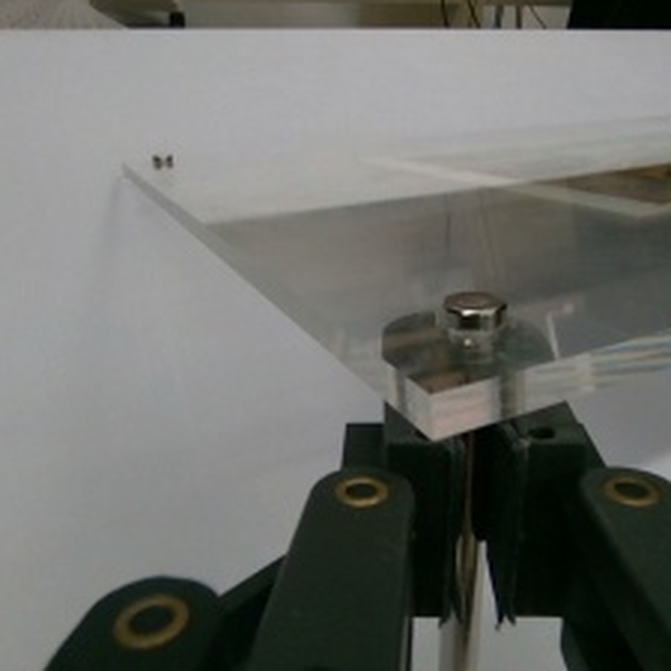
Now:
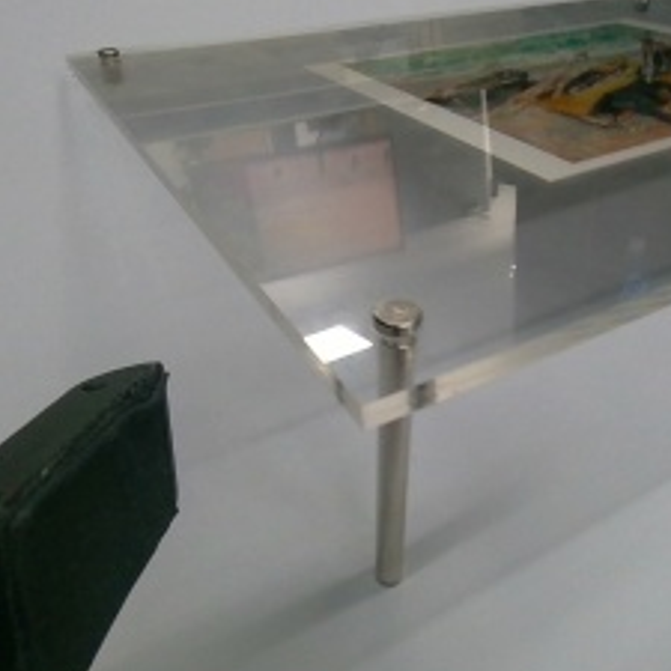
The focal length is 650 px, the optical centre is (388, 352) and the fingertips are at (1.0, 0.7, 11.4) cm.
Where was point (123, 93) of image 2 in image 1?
[177, 187]
